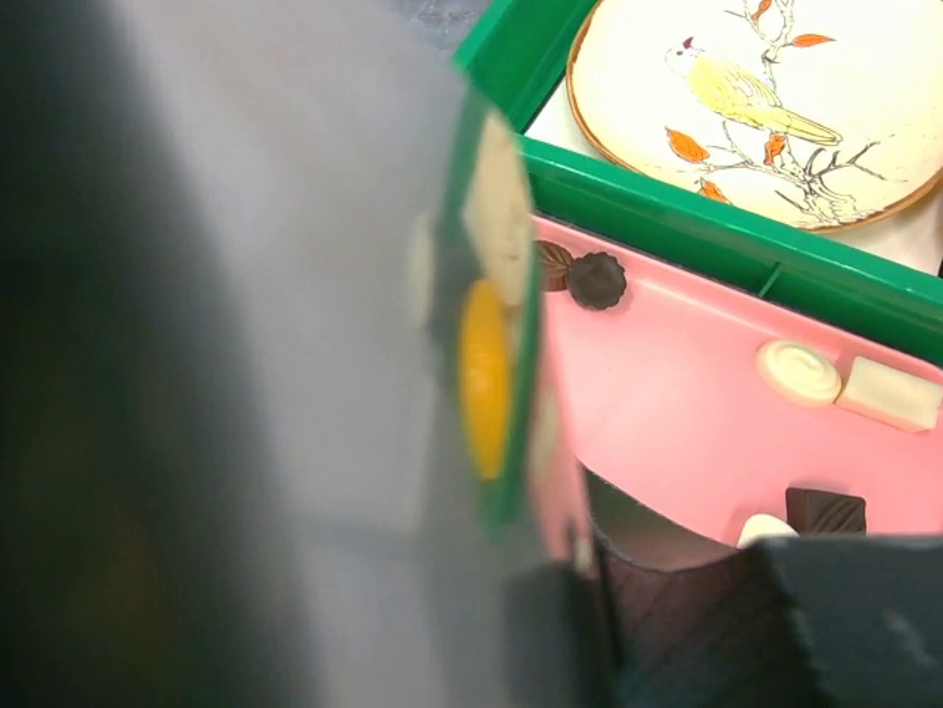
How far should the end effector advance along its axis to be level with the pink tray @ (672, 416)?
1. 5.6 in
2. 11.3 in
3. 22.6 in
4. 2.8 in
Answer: 4. 2.8 in
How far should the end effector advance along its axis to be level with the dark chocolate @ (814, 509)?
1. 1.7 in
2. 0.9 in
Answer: 2. 0.9 in
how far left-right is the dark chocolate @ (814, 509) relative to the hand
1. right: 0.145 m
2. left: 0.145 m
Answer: 1. right: 0.145 m
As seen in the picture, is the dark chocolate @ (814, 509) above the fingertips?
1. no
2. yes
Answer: 1. no
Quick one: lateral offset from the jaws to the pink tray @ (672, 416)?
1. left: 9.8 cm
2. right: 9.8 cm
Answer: 2. right: 9.8 cm
